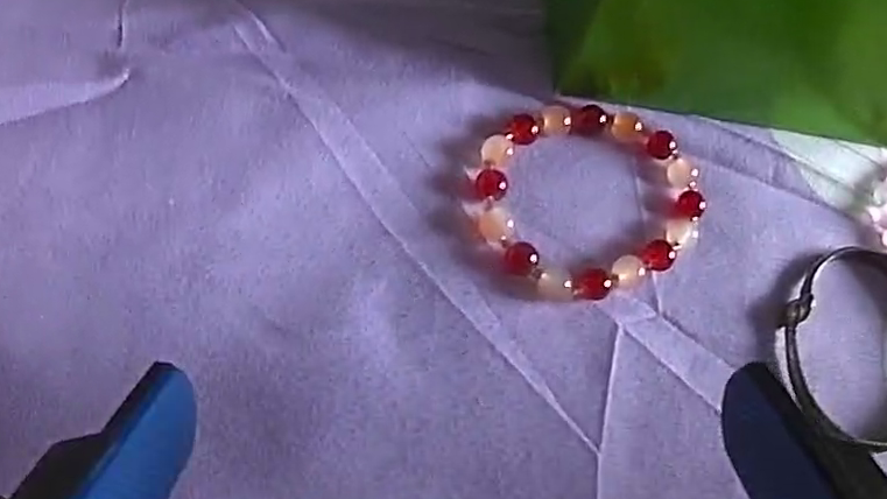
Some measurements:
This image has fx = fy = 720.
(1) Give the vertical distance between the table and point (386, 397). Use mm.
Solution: 0
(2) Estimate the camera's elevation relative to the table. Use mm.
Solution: 147
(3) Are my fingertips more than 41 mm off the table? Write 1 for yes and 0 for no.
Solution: 0
